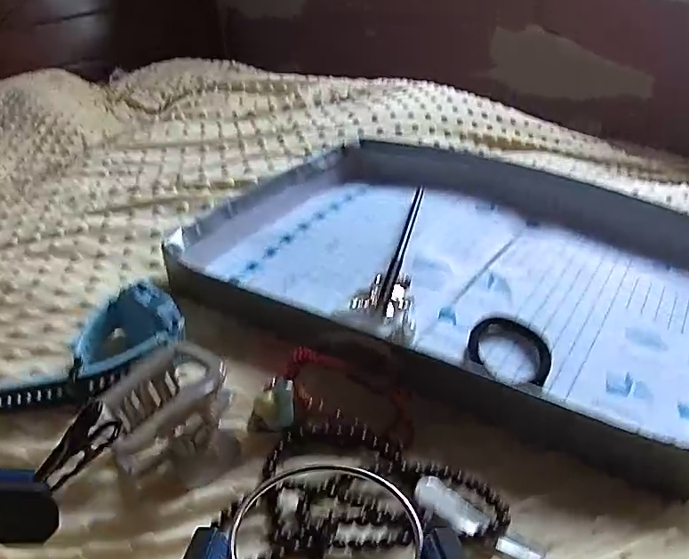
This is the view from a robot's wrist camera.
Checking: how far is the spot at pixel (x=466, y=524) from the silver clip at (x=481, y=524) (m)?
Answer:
0.006 meters
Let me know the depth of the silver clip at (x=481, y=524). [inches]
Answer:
7.1 inches
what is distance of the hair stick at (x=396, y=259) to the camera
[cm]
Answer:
34.2 centimeters
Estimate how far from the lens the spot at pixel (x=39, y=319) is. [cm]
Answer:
31.4 centimeters
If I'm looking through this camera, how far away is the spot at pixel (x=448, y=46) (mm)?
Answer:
1214 millimeters
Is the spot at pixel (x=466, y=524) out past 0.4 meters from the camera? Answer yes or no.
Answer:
No
